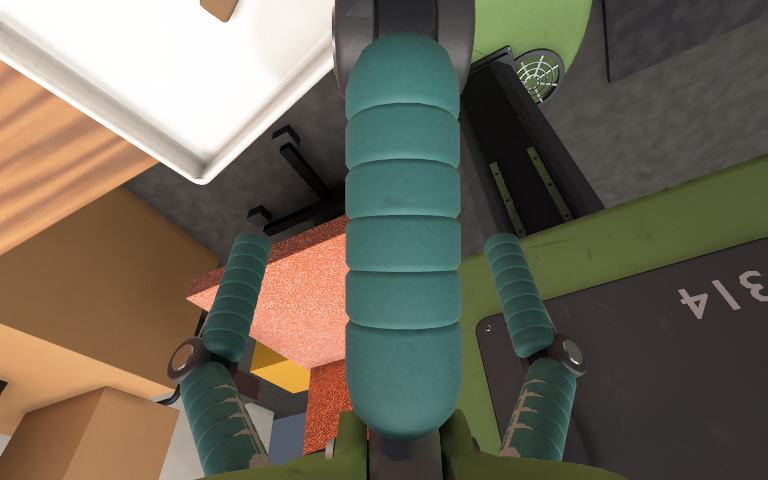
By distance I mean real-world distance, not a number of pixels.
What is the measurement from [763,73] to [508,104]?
3.272 feet

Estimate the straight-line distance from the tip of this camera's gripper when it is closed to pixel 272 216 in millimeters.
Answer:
1328

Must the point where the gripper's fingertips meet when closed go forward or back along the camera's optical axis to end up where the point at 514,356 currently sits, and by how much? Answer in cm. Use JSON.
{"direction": "forward", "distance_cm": 7.5}

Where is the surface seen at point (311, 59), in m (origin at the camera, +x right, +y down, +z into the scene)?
(-0.050, -0.125, 0.257)

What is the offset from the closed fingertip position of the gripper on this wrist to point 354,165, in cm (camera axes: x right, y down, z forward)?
(-0.2, 1.0, -8.7)

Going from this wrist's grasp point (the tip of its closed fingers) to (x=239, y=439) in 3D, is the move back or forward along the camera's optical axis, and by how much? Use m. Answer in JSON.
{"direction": "back", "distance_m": 0.041}

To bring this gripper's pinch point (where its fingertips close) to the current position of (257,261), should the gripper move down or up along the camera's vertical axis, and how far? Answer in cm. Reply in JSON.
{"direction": "down", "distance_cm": 2.7}

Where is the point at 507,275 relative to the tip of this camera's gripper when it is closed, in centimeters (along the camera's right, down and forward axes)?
(4.6, 3.2, 0.5)

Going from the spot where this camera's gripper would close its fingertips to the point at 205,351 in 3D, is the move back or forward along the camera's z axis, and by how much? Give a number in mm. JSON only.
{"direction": "back", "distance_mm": 18}

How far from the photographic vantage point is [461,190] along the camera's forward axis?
4.386ft

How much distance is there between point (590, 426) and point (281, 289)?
82.8 cm

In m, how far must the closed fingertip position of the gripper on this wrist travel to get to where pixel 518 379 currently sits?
0.14

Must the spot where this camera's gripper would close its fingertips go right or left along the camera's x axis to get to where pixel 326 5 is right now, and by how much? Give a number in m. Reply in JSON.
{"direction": "left", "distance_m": 0.035}

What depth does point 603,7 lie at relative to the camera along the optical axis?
91.2 centimetres

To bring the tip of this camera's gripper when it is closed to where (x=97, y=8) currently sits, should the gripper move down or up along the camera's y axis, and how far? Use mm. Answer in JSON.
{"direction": "up", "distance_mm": 124}

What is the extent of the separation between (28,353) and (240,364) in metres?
1.41

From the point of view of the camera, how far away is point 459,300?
4.2 cm

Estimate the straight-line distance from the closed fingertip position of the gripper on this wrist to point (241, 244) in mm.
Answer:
57

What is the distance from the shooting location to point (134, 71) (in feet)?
0.85

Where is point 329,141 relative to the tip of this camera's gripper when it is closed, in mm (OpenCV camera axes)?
(-170, -290, 1036)
